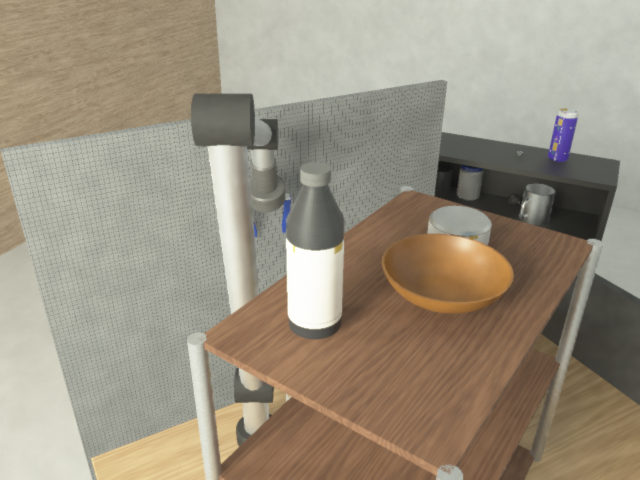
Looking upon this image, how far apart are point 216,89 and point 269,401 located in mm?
3949

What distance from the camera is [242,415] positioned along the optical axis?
1137mm

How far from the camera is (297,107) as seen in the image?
50.63 inches

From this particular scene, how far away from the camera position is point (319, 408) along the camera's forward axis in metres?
0.567

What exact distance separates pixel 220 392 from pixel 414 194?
85.9 centimetres

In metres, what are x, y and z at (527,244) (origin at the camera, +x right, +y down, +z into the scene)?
(0.291, 0.006, 0.830)

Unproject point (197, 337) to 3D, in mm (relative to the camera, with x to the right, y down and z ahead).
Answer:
(-134, 107, 649)

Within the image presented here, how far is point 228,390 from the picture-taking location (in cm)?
156.2

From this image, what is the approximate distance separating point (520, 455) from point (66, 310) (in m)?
0.931

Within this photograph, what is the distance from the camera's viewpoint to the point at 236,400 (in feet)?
3.284

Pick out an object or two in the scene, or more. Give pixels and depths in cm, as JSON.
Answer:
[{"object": "bottle", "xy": [315, 256], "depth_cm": 59.4}]

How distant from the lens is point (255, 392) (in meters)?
0.993

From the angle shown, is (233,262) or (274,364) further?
(233,262)

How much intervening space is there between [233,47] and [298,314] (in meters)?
4.152

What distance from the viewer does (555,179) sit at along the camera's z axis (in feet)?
5.677

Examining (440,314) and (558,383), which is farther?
(558,383)

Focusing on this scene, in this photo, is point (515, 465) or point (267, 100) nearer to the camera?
point (515, 465)

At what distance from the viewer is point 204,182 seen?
4.120ft
